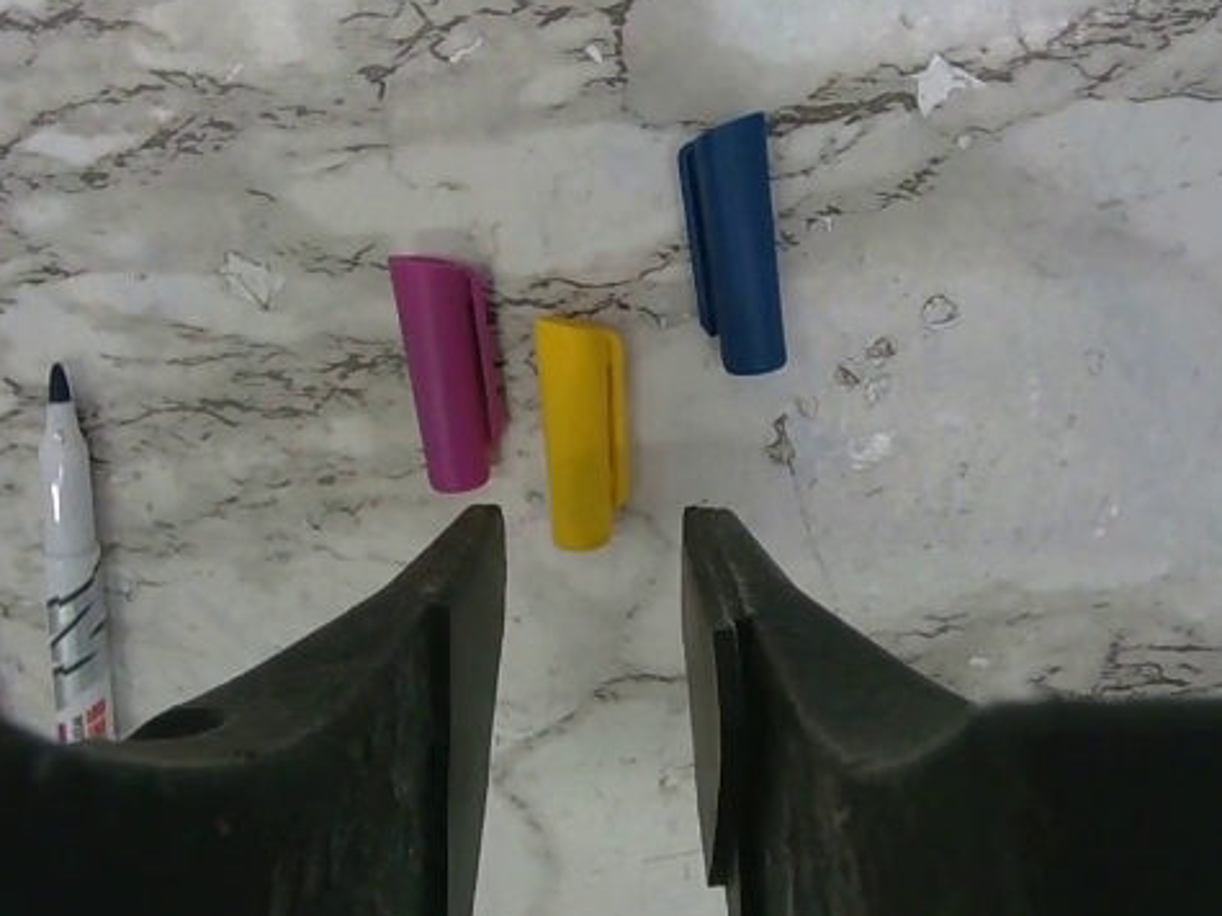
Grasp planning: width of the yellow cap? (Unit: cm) ~1.5cm.
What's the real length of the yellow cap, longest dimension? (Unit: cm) ~4.1cm.
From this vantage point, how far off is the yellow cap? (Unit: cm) ~17.5cm.
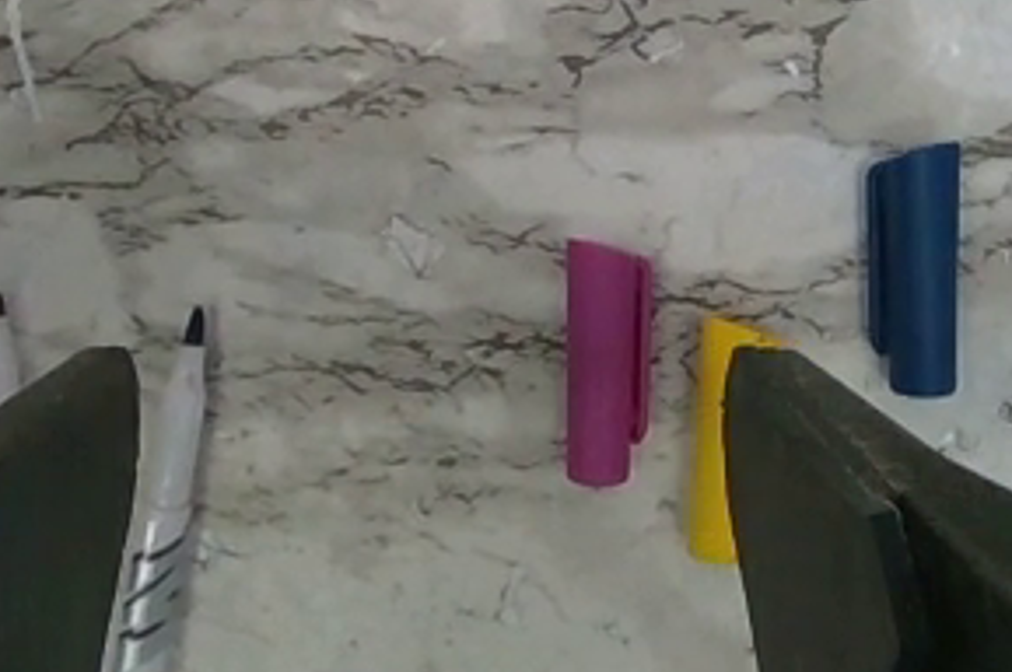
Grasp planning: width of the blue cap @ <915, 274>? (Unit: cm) ~1.5cm.
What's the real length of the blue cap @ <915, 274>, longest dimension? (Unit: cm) ~4.1cm.
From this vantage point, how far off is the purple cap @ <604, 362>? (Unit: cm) ~23.2cm.
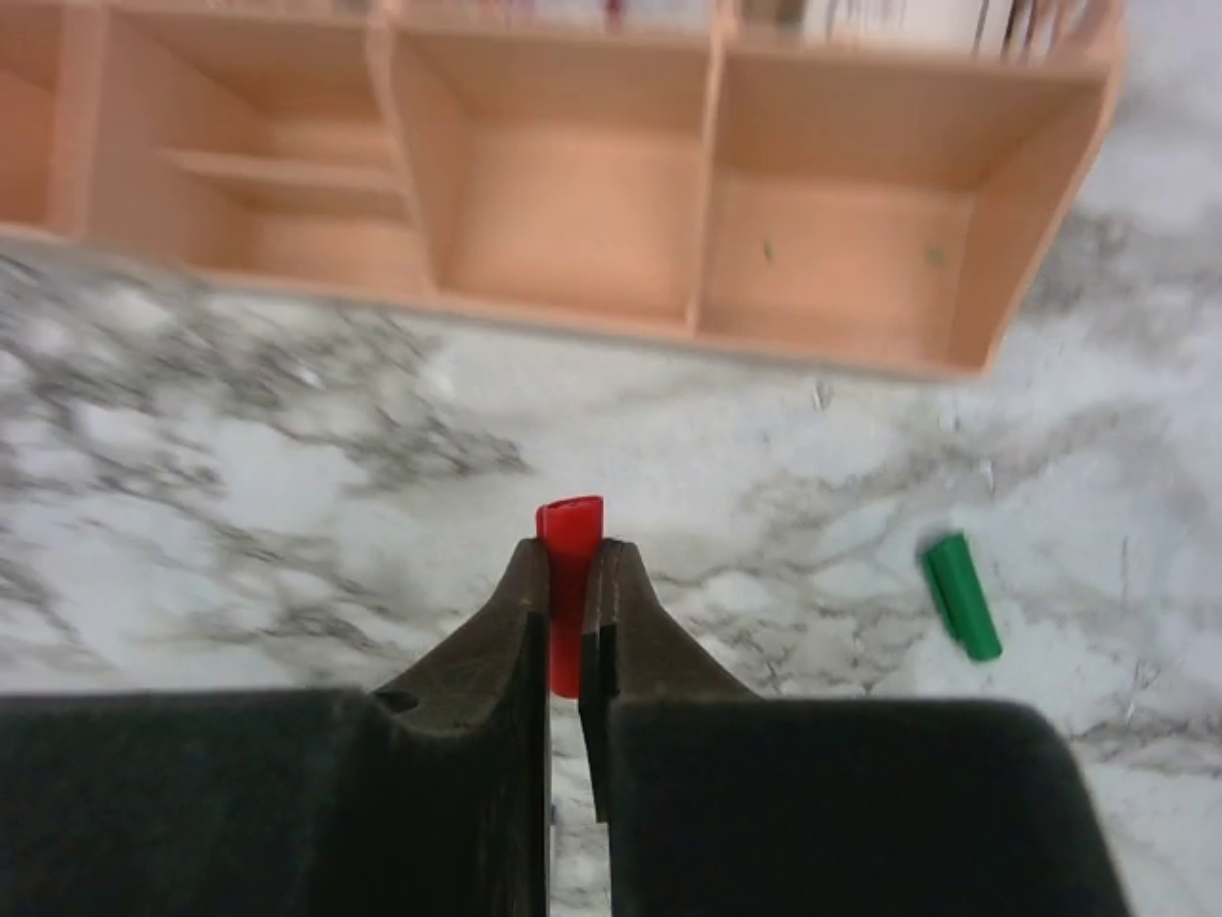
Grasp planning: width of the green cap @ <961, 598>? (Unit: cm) ~1.6cm.
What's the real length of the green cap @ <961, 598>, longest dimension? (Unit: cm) ~4.2cm.
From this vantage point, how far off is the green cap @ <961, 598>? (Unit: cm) ~23.7cm.
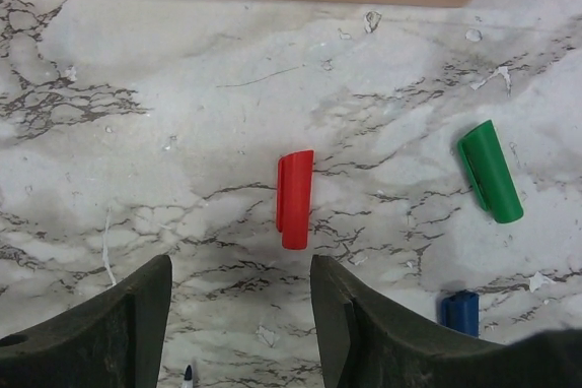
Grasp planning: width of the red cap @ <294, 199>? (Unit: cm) ~1.5cm.
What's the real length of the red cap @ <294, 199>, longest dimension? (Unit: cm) ~4.1cm.
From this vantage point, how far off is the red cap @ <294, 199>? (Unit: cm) ~16.6cm.
